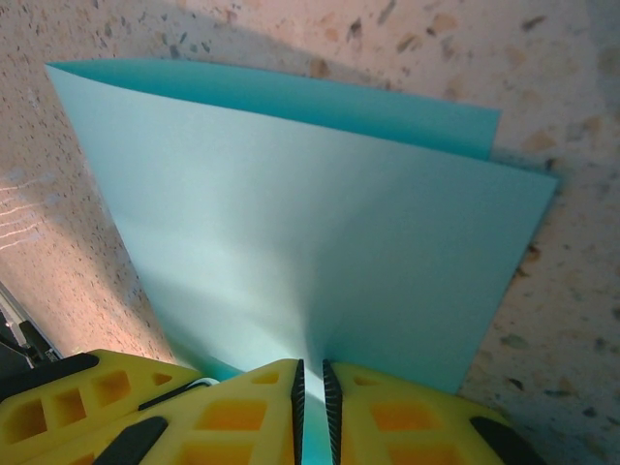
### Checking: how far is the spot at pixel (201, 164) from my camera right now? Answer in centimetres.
The spot at pixel (201, 164) sits about 8.6 cm away.

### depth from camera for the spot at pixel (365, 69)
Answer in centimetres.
Its depth is about 5.7 cm.

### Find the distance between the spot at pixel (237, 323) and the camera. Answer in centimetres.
Maybe 10.8 cm.

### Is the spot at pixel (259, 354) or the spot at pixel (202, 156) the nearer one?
The spot at pixel (202, 156) is closest.

